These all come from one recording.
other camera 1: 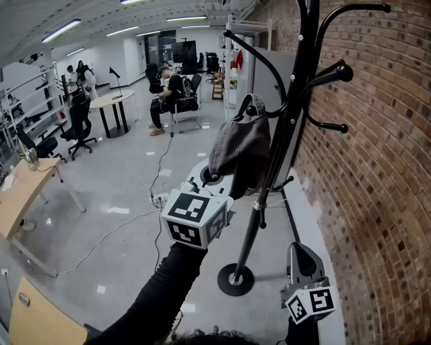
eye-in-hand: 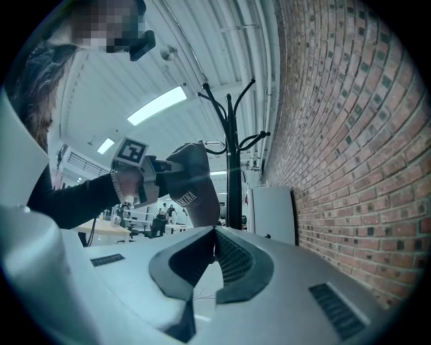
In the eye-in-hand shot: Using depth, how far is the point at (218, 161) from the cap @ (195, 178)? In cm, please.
294
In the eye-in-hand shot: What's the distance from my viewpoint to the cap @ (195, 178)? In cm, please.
29
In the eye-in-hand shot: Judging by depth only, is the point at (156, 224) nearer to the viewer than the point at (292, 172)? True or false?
False
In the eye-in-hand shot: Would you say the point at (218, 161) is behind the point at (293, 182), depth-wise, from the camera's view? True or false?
True
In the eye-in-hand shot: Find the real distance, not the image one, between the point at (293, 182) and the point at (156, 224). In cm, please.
331
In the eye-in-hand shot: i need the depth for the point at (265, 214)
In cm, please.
112
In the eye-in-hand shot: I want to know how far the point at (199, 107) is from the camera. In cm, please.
169
